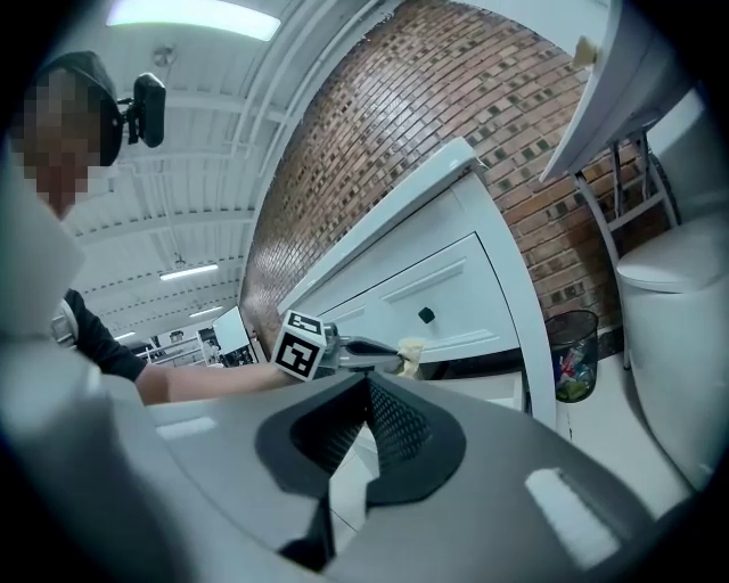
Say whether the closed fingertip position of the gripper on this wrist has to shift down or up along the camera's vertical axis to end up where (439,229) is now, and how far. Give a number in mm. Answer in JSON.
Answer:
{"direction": "up", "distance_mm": 163}

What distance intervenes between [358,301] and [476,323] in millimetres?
307

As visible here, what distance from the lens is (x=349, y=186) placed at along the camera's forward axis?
1.025 meters

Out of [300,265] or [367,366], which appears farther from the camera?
[300,265]

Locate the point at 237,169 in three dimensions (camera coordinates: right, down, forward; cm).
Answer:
(-180.7, -168.9, 178.2)

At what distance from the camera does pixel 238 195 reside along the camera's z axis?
2.201 m

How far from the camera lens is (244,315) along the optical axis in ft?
13.413

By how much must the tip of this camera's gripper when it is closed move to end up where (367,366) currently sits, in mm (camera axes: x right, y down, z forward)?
(9, 63, 139)

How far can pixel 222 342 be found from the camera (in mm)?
3311

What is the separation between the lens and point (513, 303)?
237 mm

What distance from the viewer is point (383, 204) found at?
322 mm

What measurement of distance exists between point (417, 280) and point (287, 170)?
199.5 cm

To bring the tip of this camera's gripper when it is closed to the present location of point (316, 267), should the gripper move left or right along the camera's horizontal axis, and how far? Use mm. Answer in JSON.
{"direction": "left", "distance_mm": 153}

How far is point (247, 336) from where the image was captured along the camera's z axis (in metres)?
3.215

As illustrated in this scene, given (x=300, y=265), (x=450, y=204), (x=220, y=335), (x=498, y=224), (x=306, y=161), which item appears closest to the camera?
(x=498, y=224)

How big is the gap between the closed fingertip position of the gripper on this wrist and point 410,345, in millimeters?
183

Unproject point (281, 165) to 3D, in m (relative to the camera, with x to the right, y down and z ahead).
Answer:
(-0.977, -1.434, 1.623)

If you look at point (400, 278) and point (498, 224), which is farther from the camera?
point (400, 278)

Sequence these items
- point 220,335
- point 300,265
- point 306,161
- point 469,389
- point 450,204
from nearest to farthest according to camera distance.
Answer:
point 450,204
point 469,389
point 306,161
point 300,265
point 220,335

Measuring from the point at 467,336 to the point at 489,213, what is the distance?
0.228 meters

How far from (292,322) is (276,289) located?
2.438 metres

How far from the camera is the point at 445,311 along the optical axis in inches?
12.74

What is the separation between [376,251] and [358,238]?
0.053 metres

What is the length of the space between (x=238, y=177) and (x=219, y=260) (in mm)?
2381

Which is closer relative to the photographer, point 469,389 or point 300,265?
point 469,389

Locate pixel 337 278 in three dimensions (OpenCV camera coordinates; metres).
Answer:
(-0.088, -0.034, 0.527)

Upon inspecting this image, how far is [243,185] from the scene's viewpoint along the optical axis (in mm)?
2065
